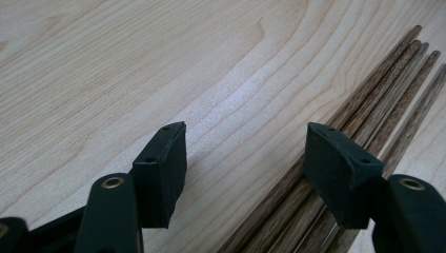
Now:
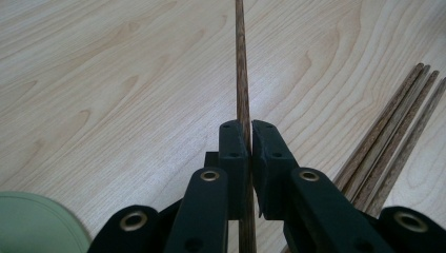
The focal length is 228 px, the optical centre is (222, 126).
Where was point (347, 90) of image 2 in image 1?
[310, 73]
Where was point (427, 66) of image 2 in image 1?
[424, 45]
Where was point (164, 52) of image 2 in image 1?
[57, 11]
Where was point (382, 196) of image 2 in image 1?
[344, 242]
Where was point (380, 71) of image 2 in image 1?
[359, 49]
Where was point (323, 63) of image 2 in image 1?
[281, 35]
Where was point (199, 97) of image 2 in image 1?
[91, 76]
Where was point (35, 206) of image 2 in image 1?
out of view
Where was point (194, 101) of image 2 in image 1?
[81, 82]
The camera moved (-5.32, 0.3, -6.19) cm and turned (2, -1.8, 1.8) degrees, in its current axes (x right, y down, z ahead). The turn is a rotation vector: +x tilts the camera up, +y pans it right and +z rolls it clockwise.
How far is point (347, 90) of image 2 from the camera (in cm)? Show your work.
In image 1: (310, 73)
Lens distortion: small
Corrected for the turn = (310, 73) rotated by (-2, 1.8, -1.8) degrees = (316, 78)
Disparity in x = 316 − 347 = -31 px
Pixels from centre = 316 − 222 = 94 px
Depth = (focal length × move right − pixels from centre × move ahead) / disparity = (228 × (-5.32) − 94 × (-6.19)) / (-31) = (-1212.96 − (-581.86)) / (-31) = -631.1 / (-31) = 20.4 cm
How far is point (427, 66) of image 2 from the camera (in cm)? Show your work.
In image 1: (424, 45)
Lens distortion: small
Corrected for the turn = (424, 45) rotated by (-2, 1.8, -1.8) degrees = (432, 45)
Disparity in y = 45 − 66 = -21 px
Pixels from centre = 45 − 126 = -81 px
Depth = (focal length × move down − pixels from centre × move ahead) / disparity = (228 × 0.3 − (-81) × (-6.19)) / (-21) = (68.4 − 501.39) / (-21) = -432.99 / (-21) = 20.6 cm
